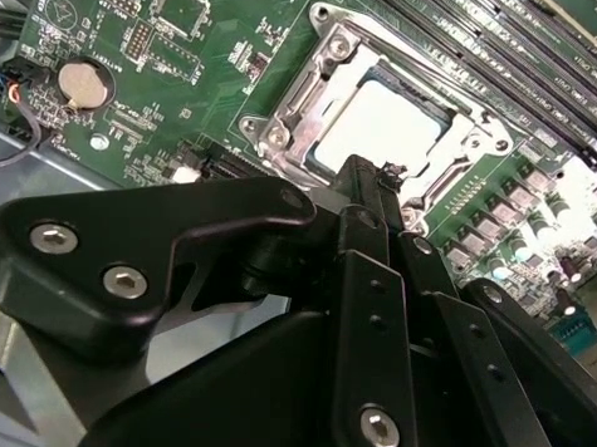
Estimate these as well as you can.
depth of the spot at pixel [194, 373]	0.069 m
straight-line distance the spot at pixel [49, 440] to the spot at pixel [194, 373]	0.021 m
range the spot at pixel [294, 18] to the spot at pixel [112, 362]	0.156 m
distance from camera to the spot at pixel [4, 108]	0.223 m
